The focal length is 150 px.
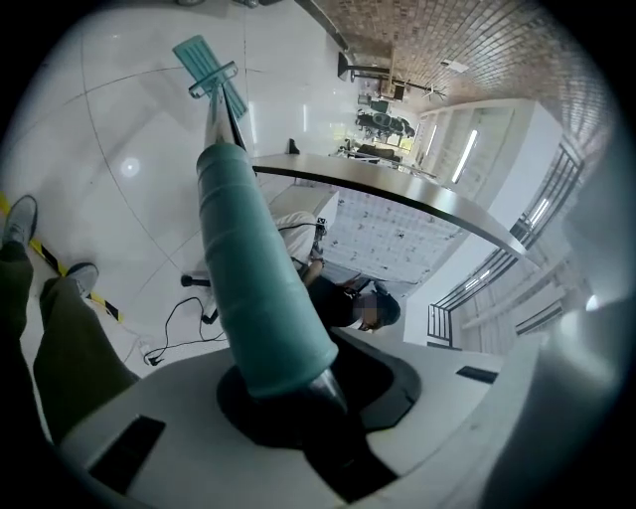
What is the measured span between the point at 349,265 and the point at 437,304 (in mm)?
3435

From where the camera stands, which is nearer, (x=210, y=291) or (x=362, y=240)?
(x=210, y=291)

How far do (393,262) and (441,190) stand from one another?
1161mm

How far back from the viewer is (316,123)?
142.4cm

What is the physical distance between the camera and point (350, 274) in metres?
2.27

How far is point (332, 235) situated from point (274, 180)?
3.192 ft

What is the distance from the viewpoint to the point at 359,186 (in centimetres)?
54.1

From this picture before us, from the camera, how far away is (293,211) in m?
0.96

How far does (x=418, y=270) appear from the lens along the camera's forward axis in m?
1.78

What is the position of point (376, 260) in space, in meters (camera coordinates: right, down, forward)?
(0.770, 0.088, 1.924)

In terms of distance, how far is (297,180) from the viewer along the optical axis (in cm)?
148.0

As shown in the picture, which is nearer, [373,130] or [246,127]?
[246,127]

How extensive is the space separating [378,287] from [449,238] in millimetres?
1295

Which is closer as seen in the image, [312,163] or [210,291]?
[312,163]

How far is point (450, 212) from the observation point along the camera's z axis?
1.567ft

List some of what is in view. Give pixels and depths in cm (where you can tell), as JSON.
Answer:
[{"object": "seated person", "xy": [343, 298], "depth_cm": 76.7}, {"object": "desk", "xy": [397, 189], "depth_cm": 56.1}, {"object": "pale tiled floor", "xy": [110, 128]}, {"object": "mop handle", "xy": [261, 268]}]

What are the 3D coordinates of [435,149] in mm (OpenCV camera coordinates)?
(4034, -3607, 3746)

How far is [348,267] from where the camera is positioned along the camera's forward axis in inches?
86.68
